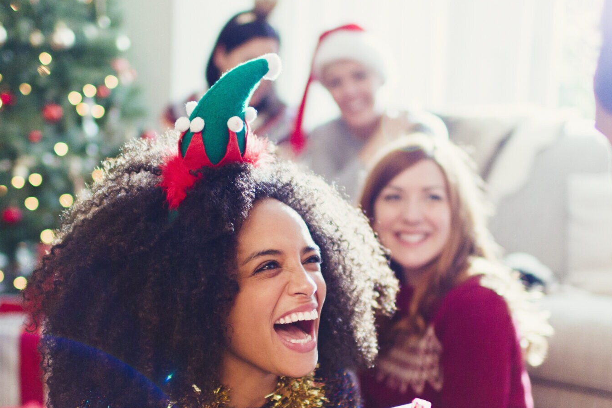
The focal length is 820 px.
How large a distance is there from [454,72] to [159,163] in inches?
128

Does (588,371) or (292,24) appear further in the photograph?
(292,24)

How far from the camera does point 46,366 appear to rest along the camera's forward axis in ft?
4.59

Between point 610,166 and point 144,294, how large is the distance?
256 cm

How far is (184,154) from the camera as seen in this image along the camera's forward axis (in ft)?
4.46

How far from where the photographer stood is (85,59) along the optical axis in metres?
3.65

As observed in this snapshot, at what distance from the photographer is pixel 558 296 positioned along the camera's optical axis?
299 centimetres

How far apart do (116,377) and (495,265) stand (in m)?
1.09

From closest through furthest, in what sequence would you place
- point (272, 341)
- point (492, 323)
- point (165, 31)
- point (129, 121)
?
point (272, 341) < point (492, 323) < point (129, 121) < point (165, 31)

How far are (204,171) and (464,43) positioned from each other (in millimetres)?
3298

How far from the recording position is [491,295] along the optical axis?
191cm

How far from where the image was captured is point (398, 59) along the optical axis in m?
4.53

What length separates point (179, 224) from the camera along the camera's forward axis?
1.34 metres

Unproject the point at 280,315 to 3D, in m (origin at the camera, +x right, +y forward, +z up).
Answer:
(-0.04, 1.33, -0.18)

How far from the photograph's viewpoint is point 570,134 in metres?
3.44

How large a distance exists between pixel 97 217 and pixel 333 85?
210cm

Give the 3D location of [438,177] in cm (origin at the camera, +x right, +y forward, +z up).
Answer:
(33, 208, 7)

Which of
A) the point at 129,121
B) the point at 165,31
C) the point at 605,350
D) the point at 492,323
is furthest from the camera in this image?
the point at 165,31

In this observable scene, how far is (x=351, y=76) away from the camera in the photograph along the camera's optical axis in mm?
3323

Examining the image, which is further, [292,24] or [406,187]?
[292,24]

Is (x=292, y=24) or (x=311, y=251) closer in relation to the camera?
(x=311, y=251)

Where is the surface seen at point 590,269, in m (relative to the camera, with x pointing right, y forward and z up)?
(1.09, 3.16, -0.25)

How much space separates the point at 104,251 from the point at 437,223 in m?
0.95
